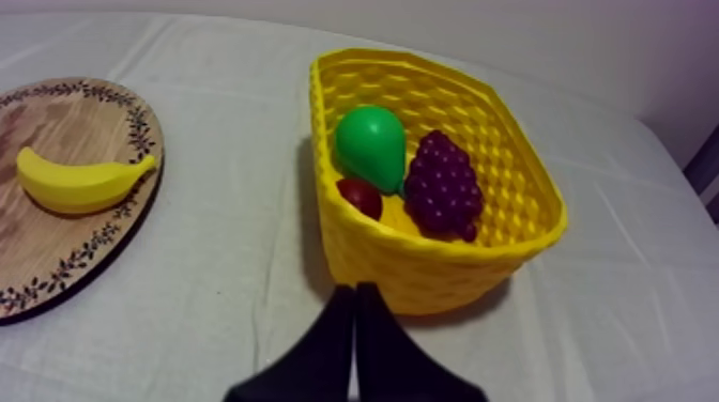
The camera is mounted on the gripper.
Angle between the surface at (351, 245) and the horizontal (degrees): 80
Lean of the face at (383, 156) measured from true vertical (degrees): 29
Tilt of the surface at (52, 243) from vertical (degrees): 82
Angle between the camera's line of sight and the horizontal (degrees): 46
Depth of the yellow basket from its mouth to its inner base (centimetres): 10.2
